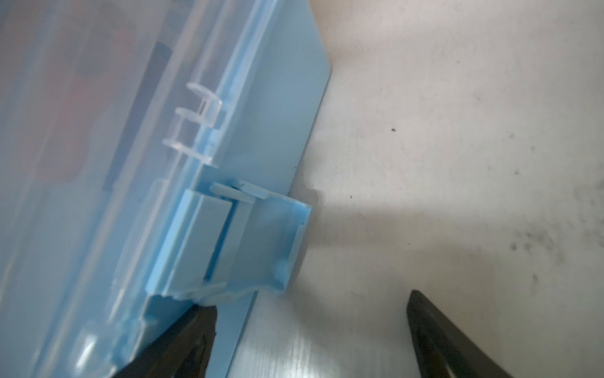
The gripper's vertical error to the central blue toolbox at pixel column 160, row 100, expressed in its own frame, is 81 mm up.
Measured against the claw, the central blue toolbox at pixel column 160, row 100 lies left.
